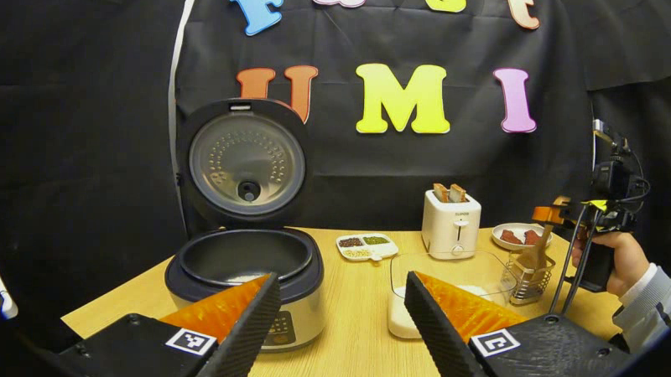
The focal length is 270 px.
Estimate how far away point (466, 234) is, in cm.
55.1
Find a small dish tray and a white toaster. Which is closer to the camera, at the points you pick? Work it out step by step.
Small dish tray: at (371, 245), depth ≈ 66.3 cm
White toaster: at (449, 220), depth ≈ 55.6 cm
Comparison: 55.6 < 66.3
Answer: white toaster
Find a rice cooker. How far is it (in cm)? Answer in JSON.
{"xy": [241, 136], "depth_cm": 39.3}
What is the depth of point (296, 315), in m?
0.252
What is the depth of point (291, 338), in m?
0.255
